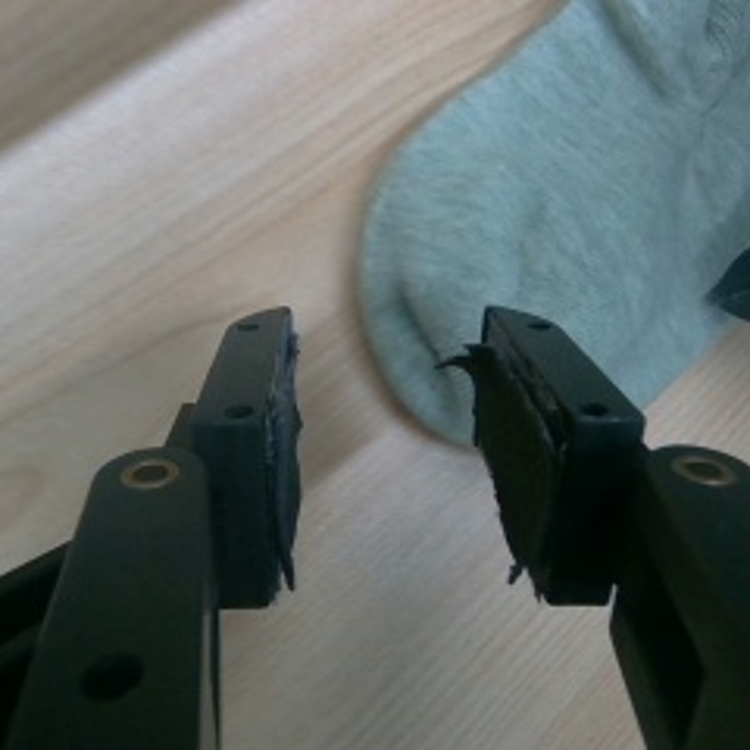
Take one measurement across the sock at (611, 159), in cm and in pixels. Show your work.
True size ≈ 6.9 cm
Edge pixels: (511, 57), (721, 271)
Size in pixels = √((721 − 511)² + (271 − 57)²) = 300 px
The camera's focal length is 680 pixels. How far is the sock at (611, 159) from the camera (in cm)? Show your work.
Depth = focal length × true size ÷ size in pixels = 680 × 6.9 ÷ 300 = 15.6 cm
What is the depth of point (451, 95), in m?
0.144
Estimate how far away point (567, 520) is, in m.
0.080
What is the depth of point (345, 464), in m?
0.134
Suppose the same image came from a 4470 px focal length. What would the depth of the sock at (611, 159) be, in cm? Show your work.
Depth = focal length × true size ÷ size in pixels = 4470 × 6.9 ÷ 300 = 102.8 cm
